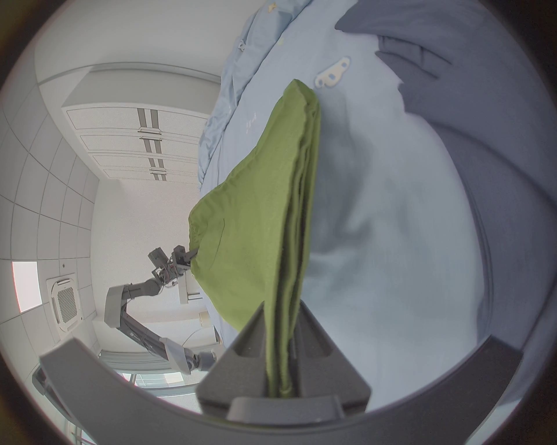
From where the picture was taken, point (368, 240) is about 9.7 cm away.
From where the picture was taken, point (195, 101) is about 96.5 cm away.
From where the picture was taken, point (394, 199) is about 8.2 cm away.
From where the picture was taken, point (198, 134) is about 122.9 cm away.
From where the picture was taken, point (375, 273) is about 9.0 cm away.
